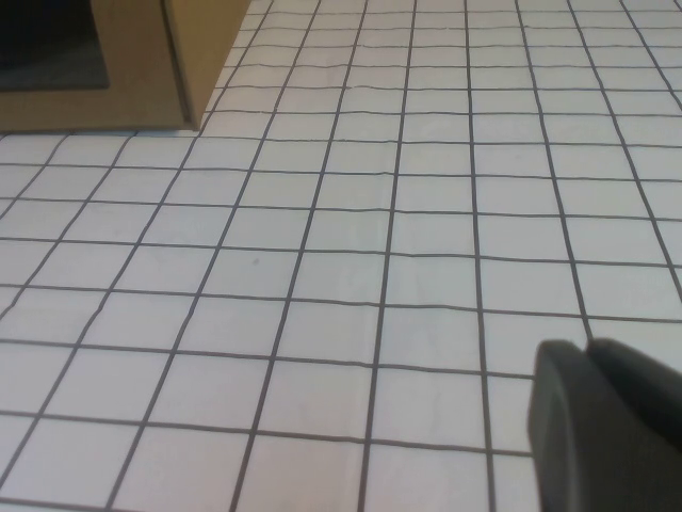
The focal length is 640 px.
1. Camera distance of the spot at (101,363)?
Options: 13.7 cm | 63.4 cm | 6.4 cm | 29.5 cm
29.5 cm
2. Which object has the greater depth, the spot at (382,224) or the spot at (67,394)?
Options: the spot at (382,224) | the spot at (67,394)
the spot at (382,224)
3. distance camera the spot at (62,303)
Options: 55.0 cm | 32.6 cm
32.6 cm
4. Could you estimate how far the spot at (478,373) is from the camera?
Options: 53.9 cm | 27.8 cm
27.8 cm
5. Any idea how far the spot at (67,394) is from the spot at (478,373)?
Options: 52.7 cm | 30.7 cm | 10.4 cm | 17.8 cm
17.8 cm
